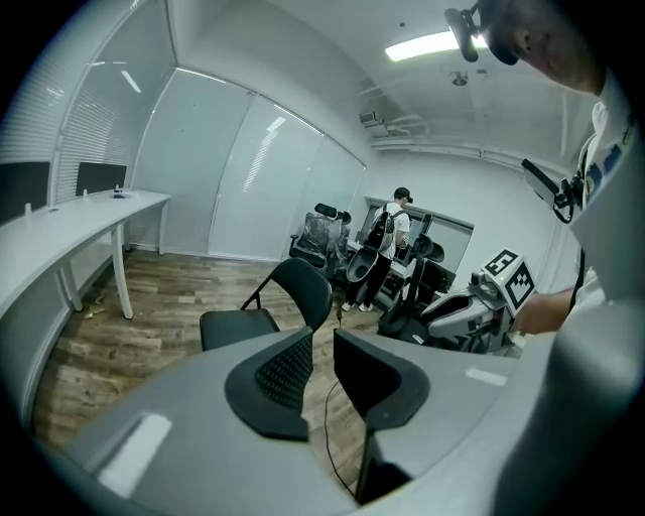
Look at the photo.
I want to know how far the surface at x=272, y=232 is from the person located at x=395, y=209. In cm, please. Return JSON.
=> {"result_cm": 177.8}
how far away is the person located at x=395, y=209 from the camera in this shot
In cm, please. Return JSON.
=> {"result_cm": 170.2}
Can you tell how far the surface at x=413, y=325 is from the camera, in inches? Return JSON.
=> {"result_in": 40.4}
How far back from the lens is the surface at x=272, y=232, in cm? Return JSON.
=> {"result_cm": 229.3}
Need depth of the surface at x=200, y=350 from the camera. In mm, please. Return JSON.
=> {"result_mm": 737}
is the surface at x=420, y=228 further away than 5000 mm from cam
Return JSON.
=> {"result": false}
